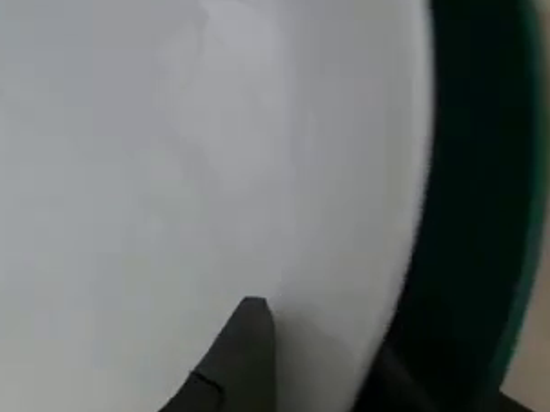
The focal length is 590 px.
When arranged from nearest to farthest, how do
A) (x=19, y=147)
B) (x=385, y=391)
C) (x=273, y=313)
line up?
(x=385, y=391), (x=273, y=313), (x=19, y=147)

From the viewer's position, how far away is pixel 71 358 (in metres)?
0.119

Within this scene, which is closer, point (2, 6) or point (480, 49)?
point (480, 49)

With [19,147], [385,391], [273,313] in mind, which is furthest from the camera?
[19,147]

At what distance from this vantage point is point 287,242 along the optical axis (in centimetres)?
10.8

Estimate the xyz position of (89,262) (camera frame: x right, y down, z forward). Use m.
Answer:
(-0.039, 0.012, 0.124)

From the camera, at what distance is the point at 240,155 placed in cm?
11.7

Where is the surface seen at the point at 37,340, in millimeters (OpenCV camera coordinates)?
(-50, 28, 122)

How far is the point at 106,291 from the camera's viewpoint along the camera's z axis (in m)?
0.121

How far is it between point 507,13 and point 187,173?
65 millimetres

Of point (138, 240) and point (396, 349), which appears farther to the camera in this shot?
point (138, 240)

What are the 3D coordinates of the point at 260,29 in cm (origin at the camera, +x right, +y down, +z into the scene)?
(-0.3, -3.4, 11.7)

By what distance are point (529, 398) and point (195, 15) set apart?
0.105m

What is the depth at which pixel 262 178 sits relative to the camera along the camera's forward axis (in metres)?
0.114

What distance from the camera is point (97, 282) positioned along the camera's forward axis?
12.2cm

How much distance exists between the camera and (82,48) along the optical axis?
0.131 metres

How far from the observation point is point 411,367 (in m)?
0.079

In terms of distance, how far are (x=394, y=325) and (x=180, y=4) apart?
79 mm

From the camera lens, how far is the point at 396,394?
7.8 centimetres

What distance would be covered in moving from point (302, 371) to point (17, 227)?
2.96 inches

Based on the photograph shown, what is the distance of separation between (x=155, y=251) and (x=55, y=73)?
0.157ft

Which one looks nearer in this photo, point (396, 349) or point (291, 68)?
point (396, 349)

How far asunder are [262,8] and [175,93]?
0.082 ft
